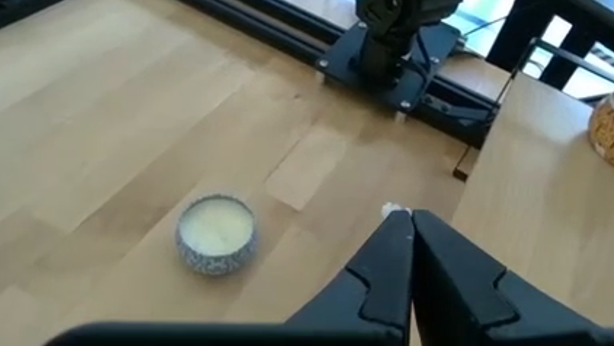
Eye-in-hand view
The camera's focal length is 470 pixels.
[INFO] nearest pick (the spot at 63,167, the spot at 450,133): the spot at 63,167
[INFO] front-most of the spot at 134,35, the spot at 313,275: the spot at 313,275
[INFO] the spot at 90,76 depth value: 20.1 in
